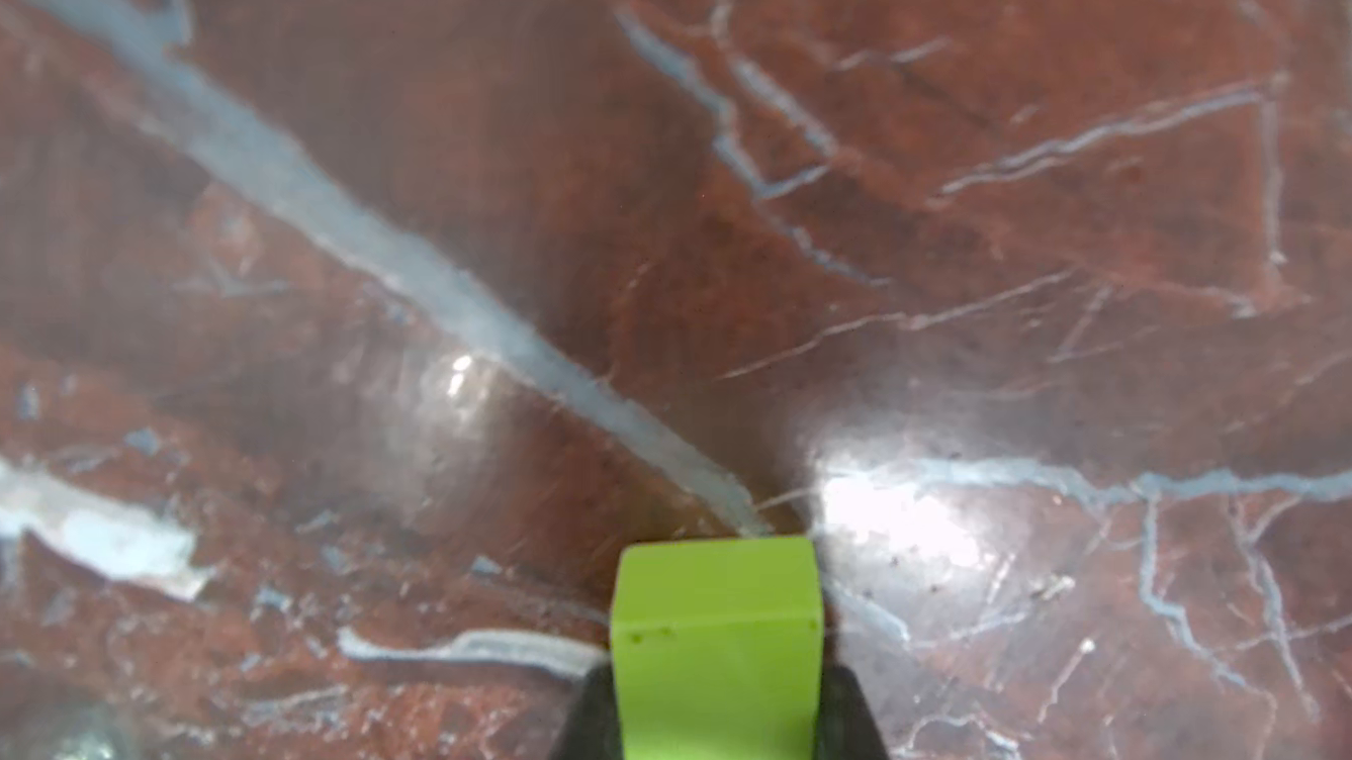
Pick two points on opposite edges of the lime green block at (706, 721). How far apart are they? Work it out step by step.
Actual span ≈ 2.3 cm
Endpoints: (621, 725), (815, 718)
Span in pixels = √((815 - 621)² + (725 - 718)²) = 194 px
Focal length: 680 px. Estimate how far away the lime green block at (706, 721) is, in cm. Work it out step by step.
Depth = focal length · actual span / span in pixels = 680 · 2.3 / 194 = 8.1 cm
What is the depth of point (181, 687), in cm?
9.3
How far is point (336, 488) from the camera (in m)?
0.083
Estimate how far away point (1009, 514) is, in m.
0.089
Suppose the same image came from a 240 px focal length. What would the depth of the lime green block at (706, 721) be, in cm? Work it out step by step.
Depth = focal length · actual span / span in pixels = 240 · 2.3 / 194 = 2.8 cm
